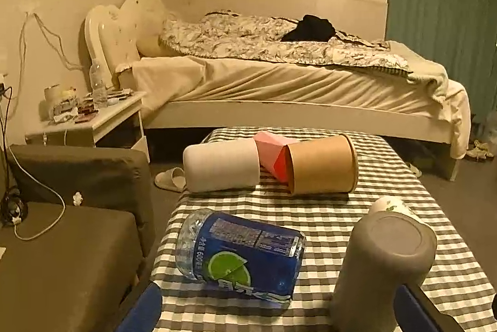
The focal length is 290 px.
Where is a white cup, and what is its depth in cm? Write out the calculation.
Position in the image: (221, 166)
Edge pixels: (183, 170), (259, 162)
Apparent size = √((259 − 183)² + (170 − 162)²) = 76 px
Physical size ≈ 10.3 cm
Distance = focal length × physical size ÷ apparent size = 290 × 10.3 ÷ 76 = 39.3 cm
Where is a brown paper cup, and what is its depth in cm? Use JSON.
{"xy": [322, 165], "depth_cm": 36.7}
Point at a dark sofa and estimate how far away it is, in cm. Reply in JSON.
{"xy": [33, 247], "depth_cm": 52.4}
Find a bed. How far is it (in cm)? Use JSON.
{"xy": [288, 80], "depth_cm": 127.1}
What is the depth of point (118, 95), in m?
1.030
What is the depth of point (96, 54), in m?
1.066
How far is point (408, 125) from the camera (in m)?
1.358
